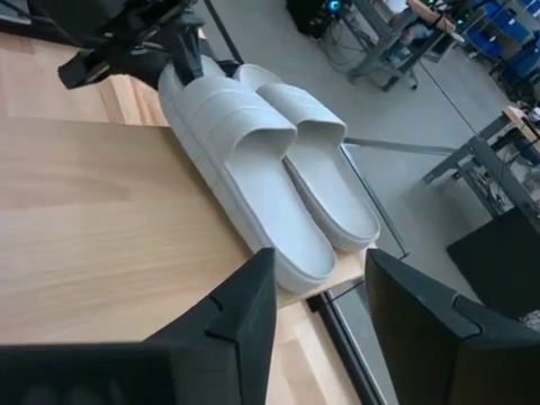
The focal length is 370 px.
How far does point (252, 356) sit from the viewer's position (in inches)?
2.79

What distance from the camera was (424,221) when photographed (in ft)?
8.61

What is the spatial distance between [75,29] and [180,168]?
0.13 meters

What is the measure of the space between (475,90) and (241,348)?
5592 millimetres

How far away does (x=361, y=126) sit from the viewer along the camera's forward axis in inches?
118.55

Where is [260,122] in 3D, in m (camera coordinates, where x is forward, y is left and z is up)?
(0.323, 0.008, 0.071)

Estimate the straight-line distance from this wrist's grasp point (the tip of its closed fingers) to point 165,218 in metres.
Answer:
0.22

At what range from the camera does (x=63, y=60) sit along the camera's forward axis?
54.6 centimetres

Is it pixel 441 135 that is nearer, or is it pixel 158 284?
pixel 158 284

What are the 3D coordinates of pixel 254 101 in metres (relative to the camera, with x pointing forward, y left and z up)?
(0.345, 0.014, 0.094)

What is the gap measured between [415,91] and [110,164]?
4.62 m

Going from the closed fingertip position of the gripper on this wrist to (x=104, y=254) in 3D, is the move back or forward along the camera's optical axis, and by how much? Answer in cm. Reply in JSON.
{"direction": "forward", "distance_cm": 15.1}

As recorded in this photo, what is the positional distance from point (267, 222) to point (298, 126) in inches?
5.02

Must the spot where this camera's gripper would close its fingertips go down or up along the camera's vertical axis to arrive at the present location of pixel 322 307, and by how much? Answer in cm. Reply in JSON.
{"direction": "down", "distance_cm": 13.0}

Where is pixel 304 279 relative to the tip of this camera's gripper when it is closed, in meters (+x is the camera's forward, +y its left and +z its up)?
(0.206, -0.012, -0.048)

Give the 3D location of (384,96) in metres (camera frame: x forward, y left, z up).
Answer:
(3.715, -1.184, 1.102)

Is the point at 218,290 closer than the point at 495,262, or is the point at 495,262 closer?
the point at 218,290

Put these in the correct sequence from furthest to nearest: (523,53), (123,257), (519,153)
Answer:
(523,53) > (519,153) > (123,257)

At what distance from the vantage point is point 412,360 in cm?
7.5

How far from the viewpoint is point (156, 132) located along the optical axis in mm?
348

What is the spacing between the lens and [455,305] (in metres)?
0.07

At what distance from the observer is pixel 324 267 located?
34.0cm

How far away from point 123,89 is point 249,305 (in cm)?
58.5

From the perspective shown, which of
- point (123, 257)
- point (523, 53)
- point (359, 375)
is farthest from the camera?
point (523, 53)

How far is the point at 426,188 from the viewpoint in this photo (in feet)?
9.69

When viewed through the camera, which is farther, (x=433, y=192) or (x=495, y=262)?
(x=433, y=192)

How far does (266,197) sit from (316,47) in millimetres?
3541
